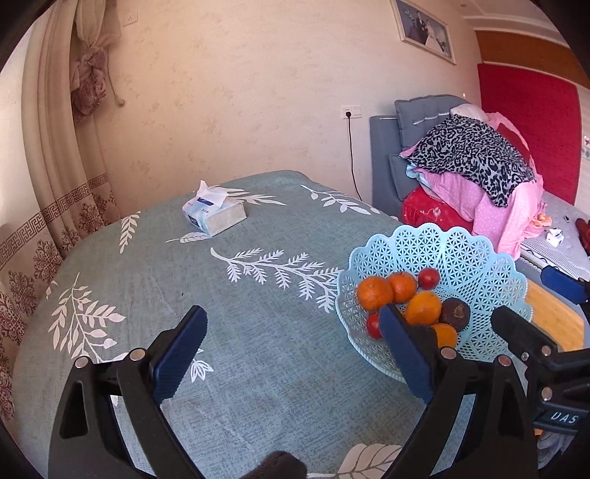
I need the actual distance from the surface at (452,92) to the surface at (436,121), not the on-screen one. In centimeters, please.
114.3
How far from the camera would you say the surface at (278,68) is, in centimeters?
105.0
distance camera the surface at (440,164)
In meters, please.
1.180
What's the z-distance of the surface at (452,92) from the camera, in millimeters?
1709
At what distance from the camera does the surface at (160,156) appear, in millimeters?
1013
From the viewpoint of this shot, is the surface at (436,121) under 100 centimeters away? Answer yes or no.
No
